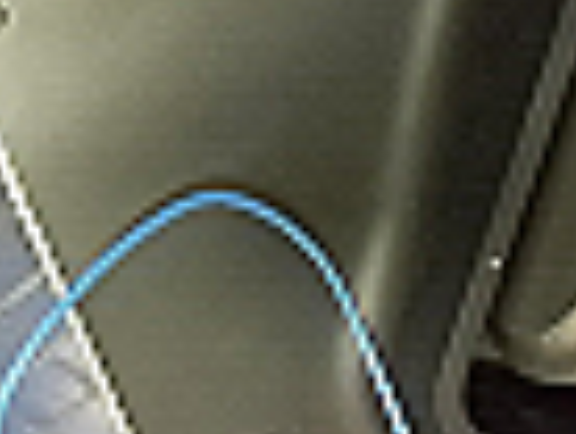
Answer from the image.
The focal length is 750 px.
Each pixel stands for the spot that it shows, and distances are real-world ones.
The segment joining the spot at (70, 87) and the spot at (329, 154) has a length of 88 millimeters.
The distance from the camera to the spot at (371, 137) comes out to 269 millimeters.
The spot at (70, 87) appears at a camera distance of 249 millimeters.
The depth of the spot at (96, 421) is 639 millimeters.
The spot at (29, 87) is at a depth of 246 millimeters.
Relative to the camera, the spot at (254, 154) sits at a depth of 263 millimeters.
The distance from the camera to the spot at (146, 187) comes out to 258 millimeters.
